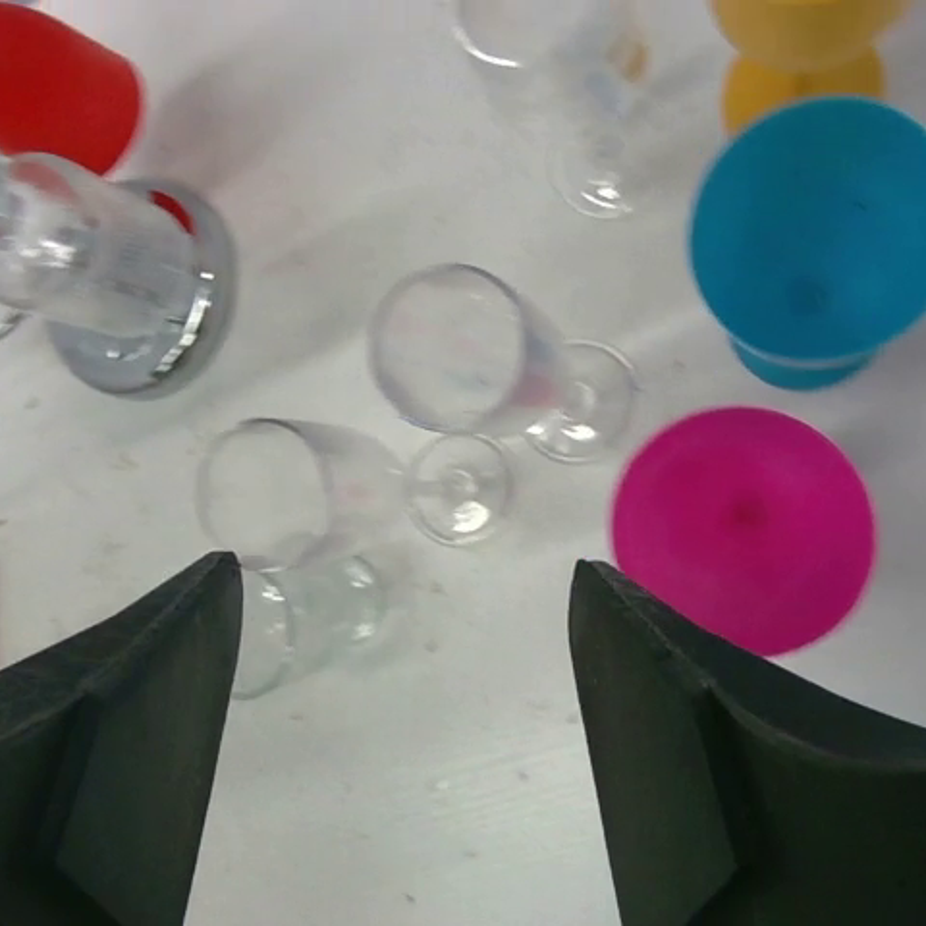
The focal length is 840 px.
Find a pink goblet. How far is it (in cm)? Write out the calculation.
Position in the image: (745, 525)
Edge pixels: (640, 449), (862, 597)
Size in the image = sqrt((862 - 640)^2 + (597 - 449)^2) = 267 px
Actual size: about 8.3 cm
Distance from the camera = focal length * actual size / size in the image = 840 * 8.3 / 267 = 26.1 cm
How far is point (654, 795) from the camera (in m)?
0.096
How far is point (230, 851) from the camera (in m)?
0.540
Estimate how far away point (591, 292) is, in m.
0.459
